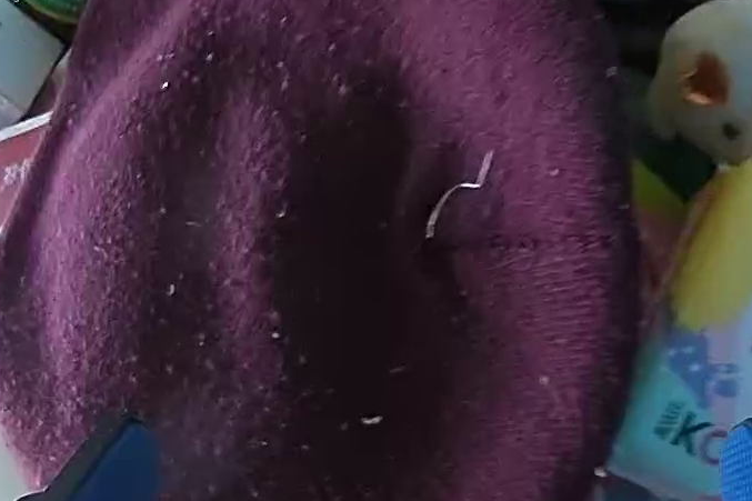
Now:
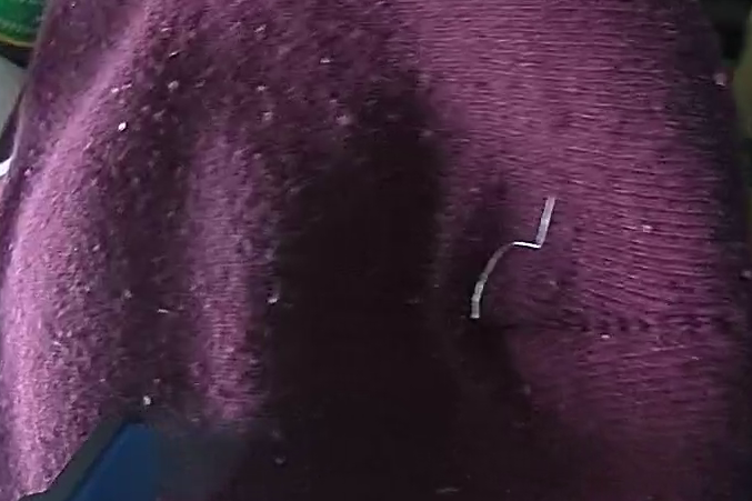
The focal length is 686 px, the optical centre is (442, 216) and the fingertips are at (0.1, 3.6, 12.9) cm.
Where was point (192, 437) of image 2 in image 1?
[206, 321]
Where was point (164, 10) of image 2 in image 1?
out of view
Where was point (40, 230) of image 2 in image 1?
[86, 163]
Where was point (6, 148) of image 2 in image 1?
[44, 103]
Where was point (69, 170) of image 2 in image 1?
[115, 117]
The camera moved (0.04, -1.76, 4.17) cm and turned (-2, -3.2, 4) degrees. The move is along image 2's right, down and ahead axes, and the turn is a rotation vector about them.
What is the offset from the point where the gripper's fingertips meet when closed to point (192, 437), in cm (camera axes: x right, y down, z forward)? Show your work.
Same point in image 1: (206, 321)
Lens distortion: too large to triangulate
Estimated depth ≈ 11.3 cm
Right of the camera ≈ -4.5 cm
Down from the camera ≈ 4.0 cm
Offset = (right, down, depth) − fingertips = (-4.5, 4.0, 11.3) − (0.1, 3.6, 12.9) = (-4.6, 0.4, -1.6) cm
Between the fingers? maybe
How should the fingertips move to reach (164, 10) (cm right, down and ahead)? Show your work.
Same point in image 1: out of view, so can't triangulate
Estimated depth ≈ 13.6 cm
Right of the camera ≈ -6.1 cm
Down from the camera ≈ -4.5 cm
Offset = (right, down, depth) − fingertips = (-6.1, -4.5, 13.6) − (0.1, 3.6, 12.9) = (-6.2, -8.1, 0.7) cm
Between the fingers? no
